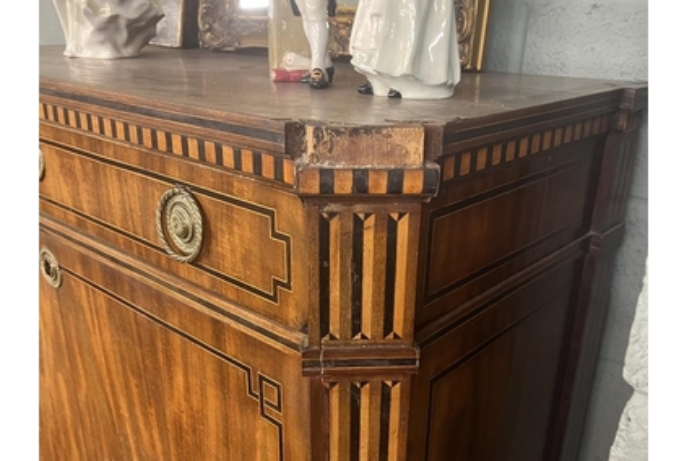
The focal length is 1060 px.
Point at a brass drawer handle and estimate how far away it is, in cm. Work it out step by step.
Pixel: (181, 224)
Edge pixels: (174, 189), (187, 263)
Apparent size = √((187 − 174)² + (263 − 189)²) = 75 px
Physical size ≈ 5.9 cm
Distance from the camera = focal length × physical size / apparent size = 1060 × 5.9 / 75 = 83.4 cm
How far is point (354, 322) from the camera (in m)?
0.756
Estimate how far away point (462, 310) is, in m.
0.833
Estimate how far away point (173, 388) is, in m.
0.910
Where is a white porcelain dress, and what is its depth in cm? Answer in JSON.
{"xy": [405, 17], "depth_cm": 82.5}
